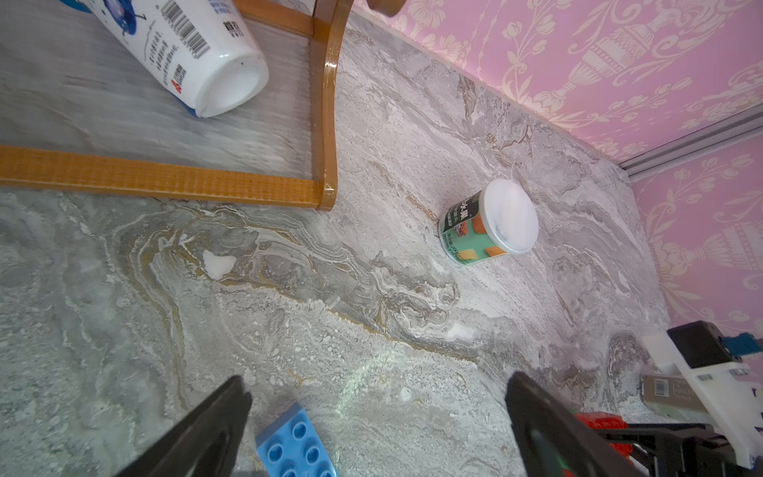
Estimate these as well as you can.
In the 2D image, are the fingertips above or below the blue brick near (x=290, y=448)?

above

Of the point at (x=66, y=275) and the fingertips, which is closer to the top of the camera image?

the point at (x=66, y=275)

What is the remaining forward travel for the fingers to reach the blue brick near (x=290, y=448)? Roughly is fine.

29 mm

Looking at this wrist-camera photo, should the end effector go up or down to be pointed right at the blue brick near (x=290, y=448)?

down

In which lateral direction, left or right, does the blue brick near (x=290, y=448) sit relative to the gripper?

left

